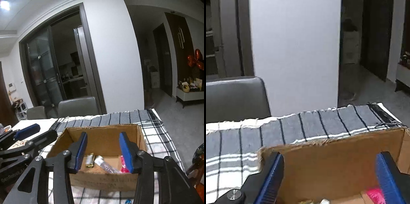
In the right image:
Q: Along the viewing direction, how far away is the checked cloth @ <207, 160>?
(A) 1.288 m (B) 0.449 m (C) 0.761 m (D) 2.181 m
A: (B) 0.449 m
Q: What's the difference between how far the point at <360, 8> is and how far the pink packet @ <377, 198> is from the camera?
(A) 1.002 m (B) 2.878 m (C) 2.025 m (D) 1.425 m
A: (B) 2.878 m
Q: how far away is the open cardboard box @ <332, 164> from the camera in this shot
(A) 0.515 m (B) 0.294 m
A: (B) 0.294 m
Q: Check the photo: how much farther is the point at <347, 109> than the point at <302, 203>?
(A) 0.497 m (B) 0.336 m
A: (B) 0.336 m
Q: the point at <241, 170> further from lens than the point at <375, 198>
(A) No (B) Yes
A: (B) Yes
Q: Report the point-to-point distance between the checked cloth @ <207, 160> and the pink packet @ <377, 198>.
(A) 0.260 m (B) 0.170 m (C) 0.609 m (D) 0.398 m
A: (D) 0.398 m
